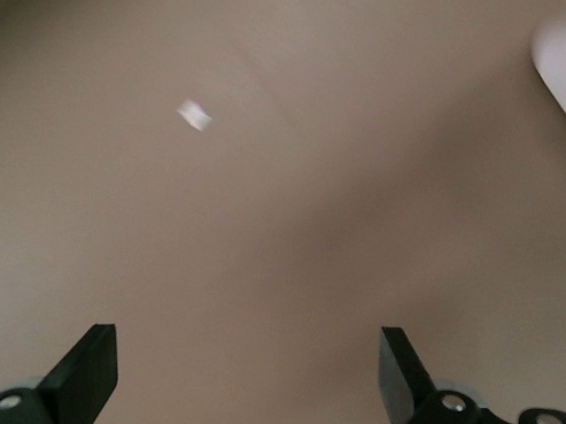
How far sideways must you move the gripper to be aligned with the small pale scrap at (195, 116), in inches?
Left: 3.7 inches.

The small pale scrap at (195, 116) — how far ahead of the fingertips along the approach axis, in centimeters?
Approx. 40.3 centimeters.

